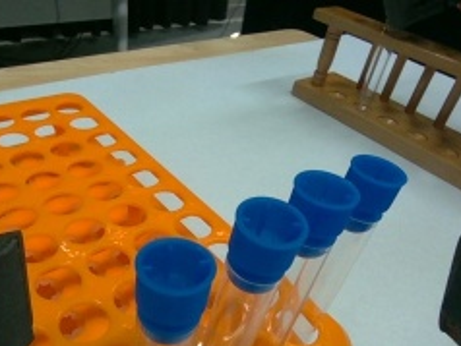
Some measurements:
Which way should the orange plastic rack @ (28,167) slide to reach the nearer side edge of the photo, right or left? left
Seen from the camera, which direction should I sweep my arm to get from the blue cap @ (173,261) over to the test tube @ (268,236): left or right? right
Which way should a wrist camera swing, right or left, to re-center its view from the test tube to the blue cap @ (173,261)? left
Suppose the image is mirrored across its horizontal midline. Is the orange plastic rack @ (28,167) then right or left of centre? left
